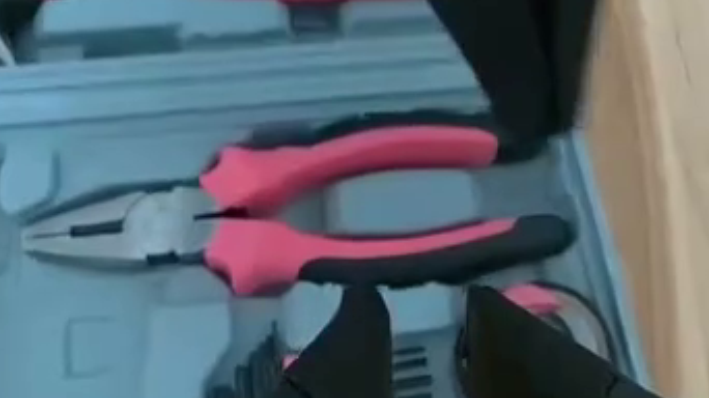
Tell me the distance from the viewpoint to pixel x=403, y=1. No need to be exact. Roughly 233 millimeters
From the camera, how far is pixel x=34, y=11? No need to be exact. Roughly 222 millimeters
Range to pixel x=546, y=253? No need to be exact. Roughly 200 millimeters
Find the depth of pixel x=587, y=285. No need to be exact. Roughly 198 millimeters
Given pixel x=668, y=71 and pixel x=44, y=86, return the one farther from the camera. Pixel x=668, y=71
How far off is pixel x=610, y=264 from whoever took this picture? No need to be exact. Roughly 195 millimeters
